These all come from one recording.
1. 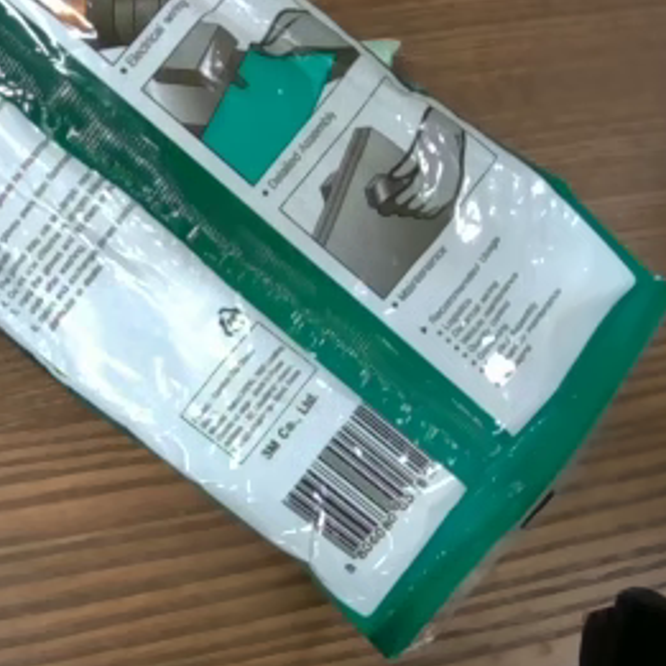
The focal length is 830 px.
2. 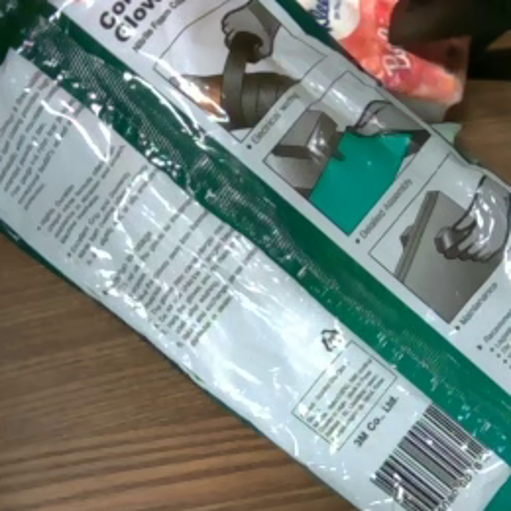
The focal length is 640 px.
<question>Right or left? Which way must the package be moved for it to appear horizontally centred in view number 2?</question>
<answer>left</answer>
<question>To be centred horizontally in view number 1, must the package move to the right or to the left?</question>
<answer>right</answer>
